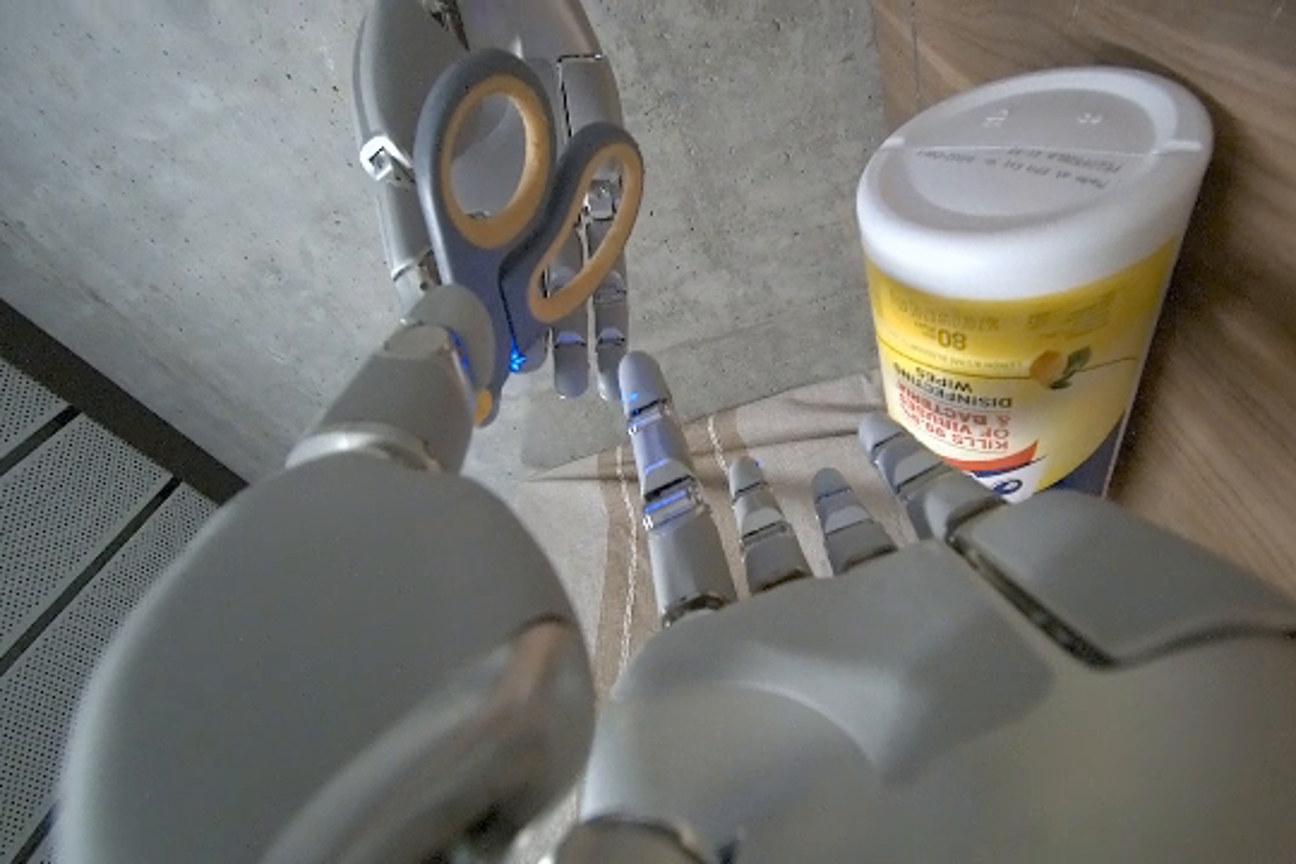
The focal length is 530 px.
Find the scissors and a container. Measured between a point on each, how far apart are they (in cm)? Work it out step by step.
Scissors: pixel (495, 248), depth ~ 17.7 cm
Container: pixel (1028, 188), depth ~ 17.2 cm
Offset in the image plane ~ 17.4 cm
Depth offset = 17.7 - 17.2 = 0.5 cm
Total distance = sqrt(offset in the image plane**2 + depth offset**2) = sqrt(17.4**2 + 0.5**2) = 17.4 cm
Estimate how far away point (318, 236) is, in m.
0.895
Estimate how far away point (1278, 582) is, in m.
0.184
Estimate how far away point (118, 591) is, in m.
1.062
